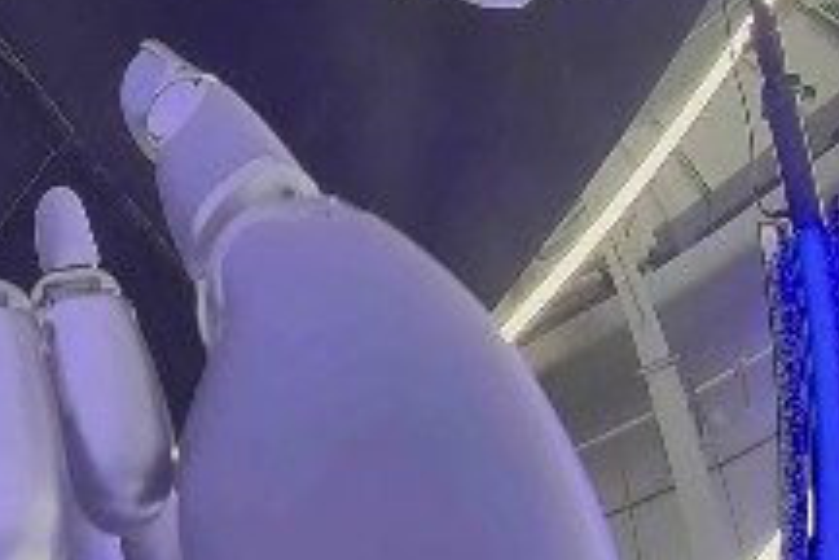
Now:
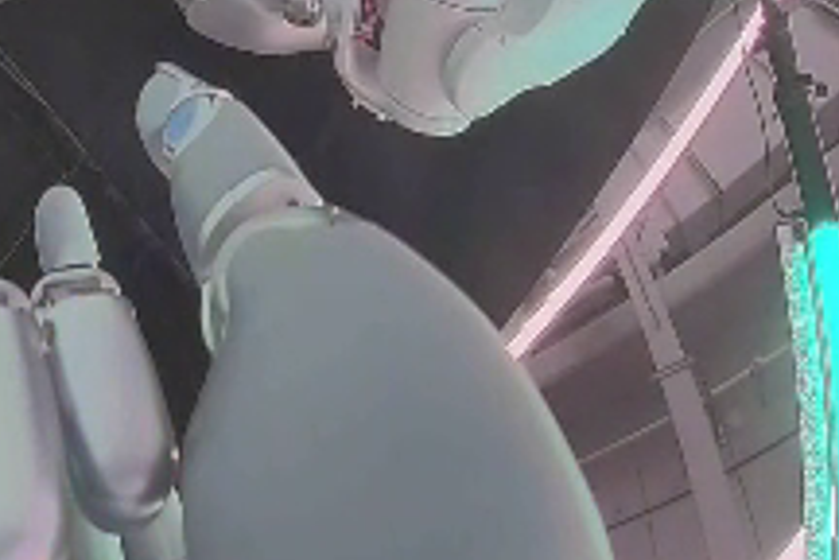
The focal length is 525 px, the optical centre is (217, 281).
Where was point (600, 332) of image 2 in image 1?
[585, 326]
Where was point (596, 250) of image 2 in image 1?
[584, 244]
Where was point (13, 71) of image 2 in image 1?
[1, 48]
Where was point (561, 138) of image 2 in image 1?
[549, 129]
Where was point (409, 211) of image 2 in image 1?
[396, 198]
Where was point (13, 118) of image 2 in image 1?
[1, 94]
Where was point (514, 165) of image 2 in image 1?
[501, 155]
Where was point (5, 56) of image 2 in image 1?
out of view
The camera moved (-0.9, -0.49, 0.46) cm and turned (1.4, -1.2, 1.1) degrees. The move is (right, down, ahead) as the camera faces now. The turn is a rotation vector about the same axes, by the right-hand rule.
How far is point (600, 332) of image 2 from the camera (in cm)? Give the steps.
Match in image 1: (585, 326)
Lens distortion: too large to triangulate
Estimated depth ≈ 256.8 cm
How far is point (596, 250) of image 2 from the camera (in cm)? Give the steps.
Match in image 1: (584, 244)
Lens distortion: too large to triangulate
Estimated depth ≈ 224.4 cm
